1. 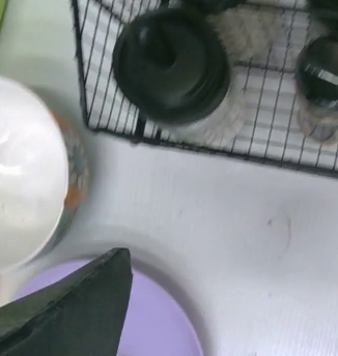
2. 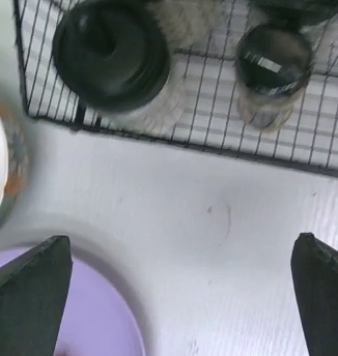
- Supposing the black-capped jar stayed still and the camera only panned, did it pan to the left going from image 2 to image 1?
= yes
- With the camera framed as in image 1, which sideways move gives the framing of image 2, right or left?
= right
